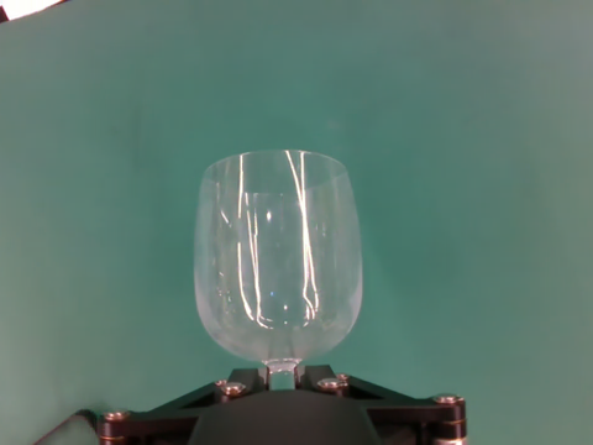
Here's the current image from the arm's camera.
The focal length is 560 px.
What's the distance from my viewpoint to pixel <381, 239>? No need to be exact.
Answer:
402 mm
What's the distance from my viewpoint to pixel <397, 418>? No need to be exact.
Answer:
131 mm
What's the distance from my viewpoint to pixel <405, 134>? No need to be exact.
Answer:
410 mm
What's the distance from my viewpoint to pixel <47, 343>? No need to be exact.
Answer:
394 mm
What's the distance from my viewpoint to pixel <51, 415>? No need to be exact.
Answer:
390 mm
